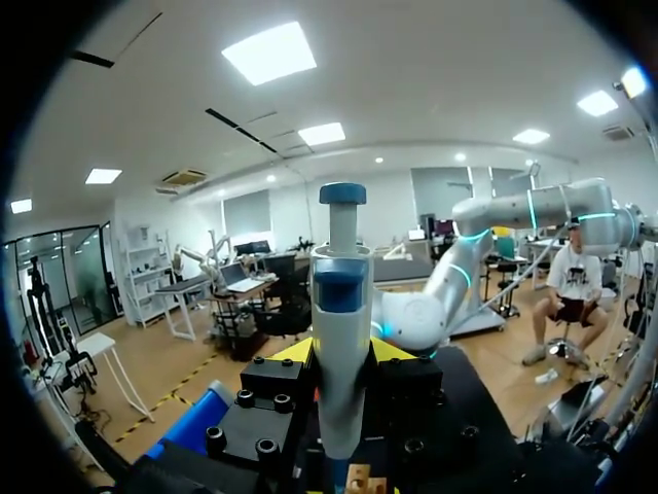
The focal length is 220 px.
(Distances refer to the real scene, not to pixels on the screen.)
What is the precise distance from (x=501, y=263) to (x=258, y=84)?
3.060 meters

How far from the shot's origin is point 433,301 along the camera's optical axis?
325 millimetres

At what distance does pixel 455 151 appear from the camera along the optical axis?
11.531 feet

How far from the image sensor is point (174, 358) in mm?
1887

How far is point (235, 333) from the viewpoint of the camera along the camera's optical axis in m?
1.933

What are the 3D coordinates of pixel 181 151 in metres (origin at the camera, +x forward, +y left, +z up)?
(2.168, 2.184, 1.460)

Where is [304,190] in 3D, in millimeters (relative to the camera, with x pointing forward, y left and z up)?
(5212, 861, 1651)

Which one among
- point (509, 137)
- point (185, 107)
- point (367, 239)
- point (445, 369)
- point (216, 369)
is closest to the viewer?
point (445, 369)

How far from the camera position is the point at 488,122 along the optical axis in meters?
2.224

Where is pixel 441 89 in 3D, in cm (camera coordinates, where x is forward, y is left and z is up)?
(163.0, -109.3, 180.6)

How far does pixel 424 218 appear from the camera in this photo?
5002mm

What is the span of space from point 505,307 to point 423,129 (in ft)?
9.241

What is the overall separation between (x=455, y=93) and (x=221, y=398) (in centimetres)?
289.7

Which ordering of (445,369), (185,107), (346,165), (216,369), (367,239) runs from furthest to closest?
(367,239) → (346,165) → (216,369) → (185,107) → (445,369)

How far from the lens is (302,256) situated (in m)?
4.317

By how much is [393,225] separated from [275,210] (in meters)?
2.996

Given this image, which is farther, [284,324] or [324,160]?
[324,160]

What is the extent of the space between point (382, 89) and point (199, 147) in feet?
8.038

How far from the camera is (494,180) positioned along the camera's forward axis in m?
4.612

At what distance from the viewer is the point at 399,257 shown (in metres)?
2.684

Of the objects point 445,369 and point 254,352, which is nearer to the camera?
point 445,369

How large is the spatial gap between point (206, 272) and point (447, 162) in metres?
5.204

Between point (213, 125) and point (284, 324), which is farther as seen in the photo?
point (213, 125)
